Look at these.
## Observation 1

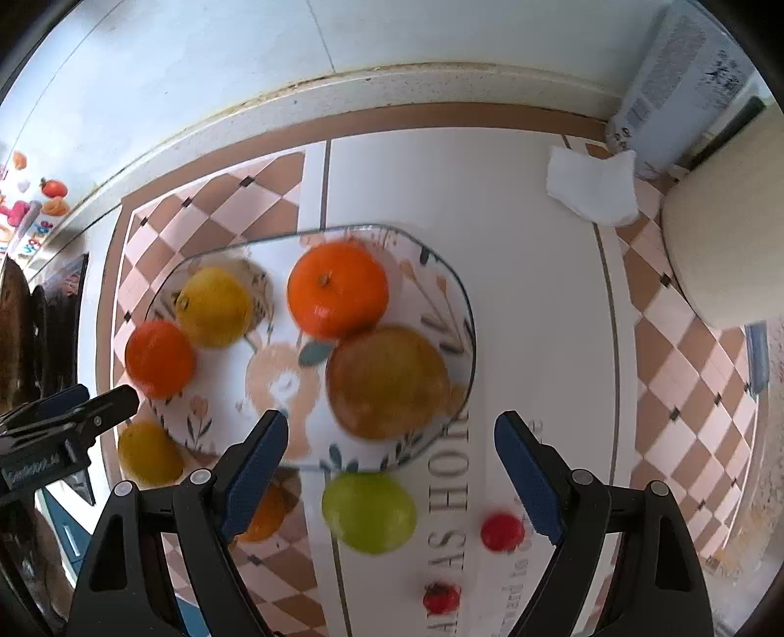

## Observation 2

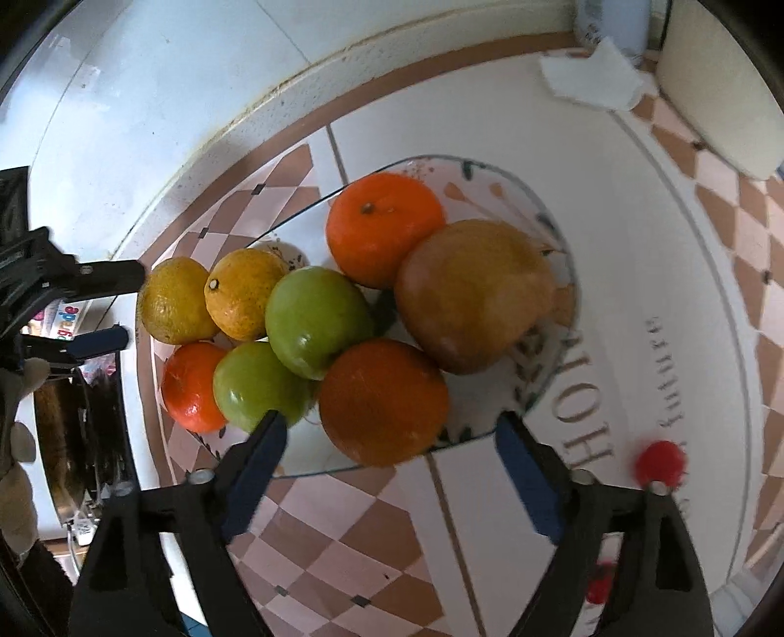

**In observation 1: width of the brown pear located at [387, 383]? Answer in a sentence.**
The brown pear located at [387, 383] is approximately 6.2 centimetres in width.

